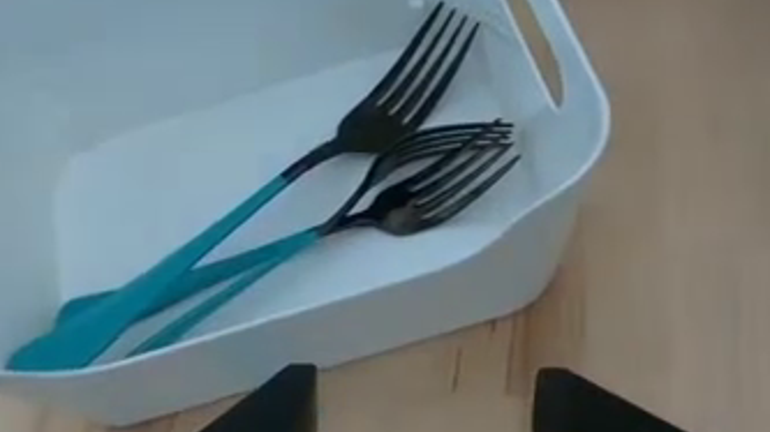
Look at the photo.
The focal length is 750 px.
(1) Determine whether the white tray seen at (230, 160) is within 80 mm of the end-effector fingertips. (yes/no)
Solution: No
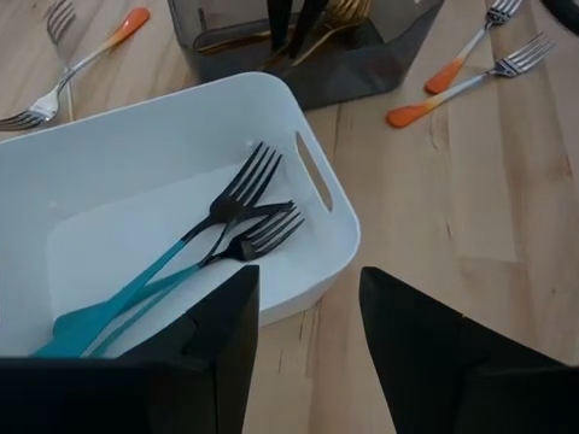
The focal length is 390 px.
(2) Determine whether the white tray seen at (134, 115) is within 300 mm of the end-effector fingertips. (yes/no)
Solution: Yes
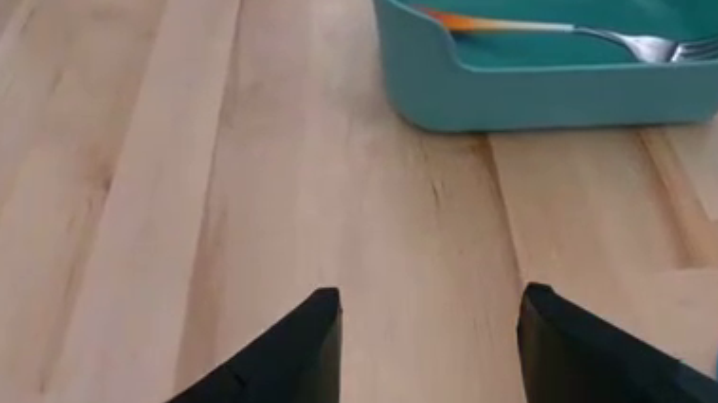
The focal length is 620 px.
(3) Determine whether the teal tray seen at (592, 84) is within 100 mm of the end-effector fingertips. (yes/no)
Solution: No
